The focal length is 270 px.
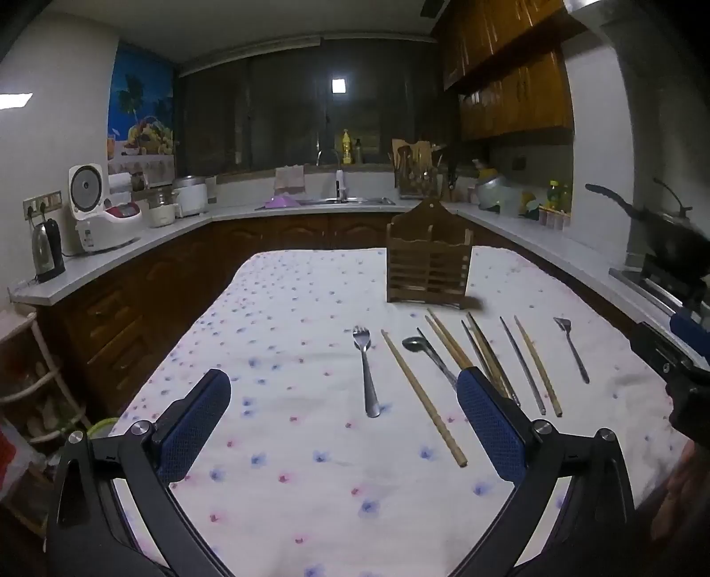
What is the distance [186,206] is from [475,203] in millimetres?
1940

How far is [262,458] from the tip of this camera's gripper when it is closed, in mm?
153

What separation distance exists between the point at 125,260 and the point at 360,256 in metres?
0.866

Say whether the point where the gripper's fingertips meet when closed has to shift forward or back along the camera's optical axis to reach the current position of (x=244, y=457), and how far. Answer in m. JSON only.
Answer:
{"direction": "forward", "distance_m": 0.072}

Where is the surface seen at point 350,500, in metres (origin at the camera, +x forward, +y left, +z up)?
(0.168, -0.007, -0.163)

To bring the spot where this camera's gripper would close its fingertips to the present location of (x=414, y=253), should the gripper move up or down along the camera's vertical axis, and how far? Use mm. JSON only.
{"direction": "up", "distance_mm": 98}

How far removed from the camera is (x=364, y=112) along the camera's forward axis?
1788 mm

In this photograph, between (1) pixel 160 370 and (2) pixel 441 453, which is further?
(1) pixel 160 370

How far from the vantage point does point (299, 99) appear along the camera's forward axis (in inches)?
69.63

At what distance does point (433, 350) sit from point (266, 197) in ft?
6.188

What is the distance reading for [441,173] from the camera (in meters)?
1.664

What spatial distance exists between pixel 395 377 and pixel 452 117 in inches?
87.11

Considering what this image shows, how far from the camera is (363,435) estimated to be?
231 mm

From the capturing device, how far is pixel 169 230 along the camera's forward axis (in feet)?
3.819

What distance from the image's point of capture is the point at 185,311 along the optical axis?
48.02 inches

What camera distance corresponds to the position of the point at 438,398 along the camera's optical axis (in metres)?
0.267

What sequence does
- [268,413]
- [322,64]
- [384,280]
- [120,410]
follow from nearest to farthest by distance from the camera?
[268,413] < [384,280] < [120,410] < [322,64]

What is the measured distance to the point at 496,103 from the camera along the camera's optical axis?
1.106 m

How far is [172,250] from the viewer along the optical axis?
1.115 meters

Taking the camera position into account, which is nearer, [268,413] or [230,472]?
[230,472]

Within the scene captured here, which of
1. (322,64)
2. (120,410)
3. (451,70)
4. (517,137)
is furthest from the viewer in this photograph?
(322,64)

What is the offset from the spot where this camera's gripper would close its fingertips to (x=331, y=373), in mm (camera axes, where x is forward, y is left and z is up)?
(186, 12, -62)

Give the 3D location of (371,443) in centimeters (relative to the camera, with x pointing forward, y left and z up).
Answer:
(22.2, -2.7, -13.9)

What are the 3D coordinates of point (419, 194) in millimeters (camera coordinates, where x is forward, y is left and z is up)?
(1717, -524, 657)

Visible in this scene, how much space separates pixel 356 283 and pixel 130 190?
169.0 cm

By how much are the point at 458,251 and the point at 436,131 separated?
189.2cm

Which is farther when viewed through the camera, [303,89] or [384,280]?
[303,89]
